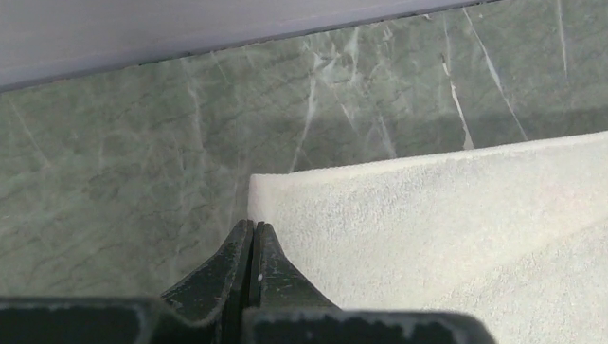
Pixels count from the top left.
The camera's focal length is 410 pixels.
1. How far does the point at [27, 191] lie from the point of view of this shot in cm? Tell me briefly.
17.7 centimetres.
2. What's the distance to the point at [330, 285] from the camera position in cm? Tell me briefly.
17.9 centimetres, roughly.
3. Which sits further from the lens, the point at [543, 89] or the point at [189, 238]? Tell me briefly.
The point at [543, 89], by depth.
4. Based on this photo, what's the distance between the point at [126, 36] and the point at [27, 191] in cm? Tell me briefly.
~8.8 centimetres
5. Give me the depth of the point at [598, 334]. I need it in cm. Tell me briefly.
Roughly 22.0 centimetres.
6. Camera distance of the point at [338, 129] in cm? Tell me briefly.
It's 23.7 centimetres away.
